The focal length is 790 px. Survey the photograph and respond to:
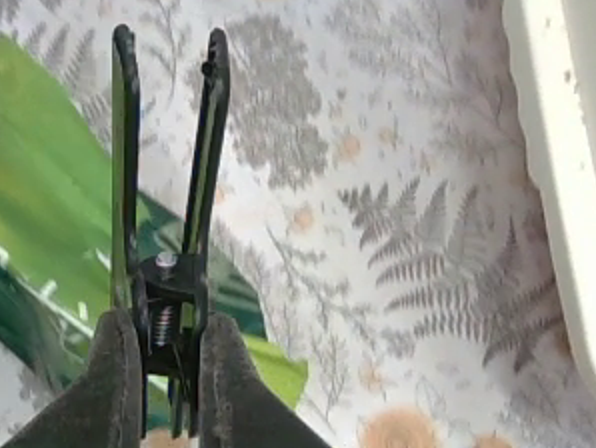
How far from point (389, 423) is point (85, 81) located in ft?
1.010

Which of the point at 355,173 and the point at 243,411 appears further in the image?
the point at 355,173

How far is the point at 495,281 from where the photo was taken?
517 millimetres

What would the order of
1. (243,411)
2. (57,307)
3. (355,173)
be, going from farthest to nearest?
(355,173)
(57,307)
(243,411)

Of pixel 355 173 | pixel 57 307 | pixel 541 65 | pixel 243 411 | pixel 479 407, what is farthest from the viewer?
pixel 355 173

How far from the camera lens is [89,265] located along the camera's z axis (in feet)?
1.094

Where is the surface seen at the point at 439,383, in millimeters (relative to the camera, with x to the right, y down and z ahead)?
(85, 98, 499)

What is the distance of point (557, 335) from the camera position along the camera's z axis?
1.670 ft

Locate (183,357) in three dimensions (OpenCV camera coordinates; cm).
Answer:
(-2.0, 2.3, 13.2)

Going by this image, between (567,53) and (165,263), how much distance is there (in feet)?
1.148

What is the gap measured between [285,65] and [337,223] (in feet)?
0.389

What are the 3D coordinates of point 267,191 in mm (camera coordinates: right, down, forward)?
(-22, -22, 527)

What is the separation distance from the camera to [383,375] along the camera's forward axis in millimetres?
499

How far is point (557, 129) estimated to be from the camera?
0.423 m

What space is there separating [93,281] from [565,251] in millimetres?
233

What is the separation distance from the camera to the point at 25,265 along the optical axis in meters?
0.312

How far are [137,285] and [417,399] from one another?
38.4 centimetres

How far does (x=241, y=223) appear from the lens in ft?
1.709

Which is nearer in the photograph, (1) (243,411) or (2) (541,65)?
(1) (243,411)

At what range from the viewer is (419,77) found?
55.2 centimetres

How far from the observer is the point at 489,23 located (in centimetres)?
56.5

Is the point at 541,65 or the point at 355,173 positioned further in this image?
the point at 355,173

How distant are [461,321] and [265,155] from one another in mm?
165
